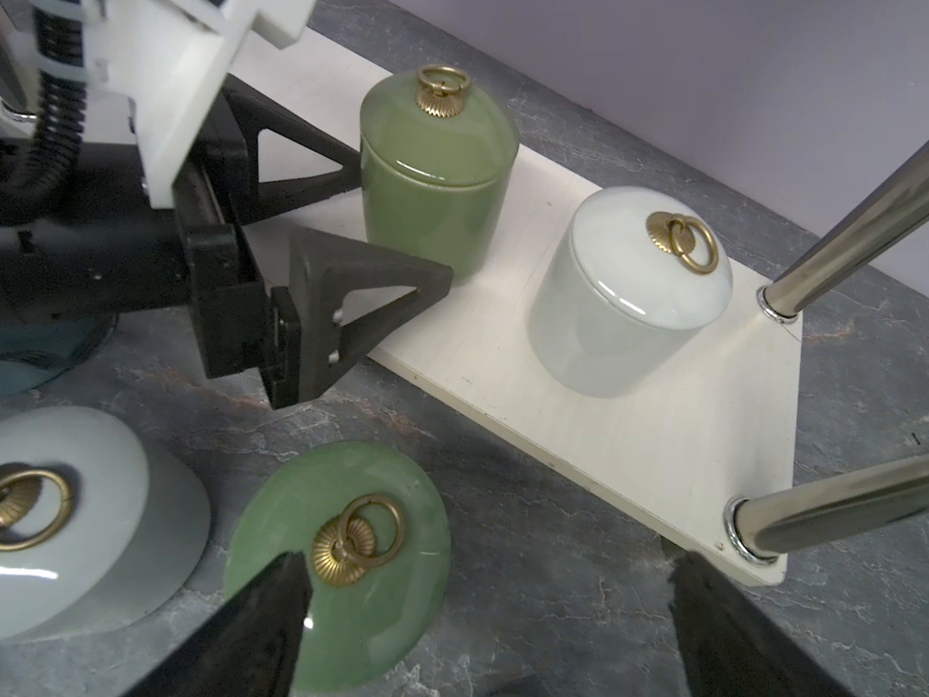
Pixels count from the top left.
Give the along-axis distance from the fingertip plane to the white canister seen at 39,529. Tell me briefly. Answer: Estimated 3.7 centimeters.
Sideways distance, fingertips to the white canister seen at 39,529? Tell me briefly. Answer: I'd say 15.1 centimeters to the left.
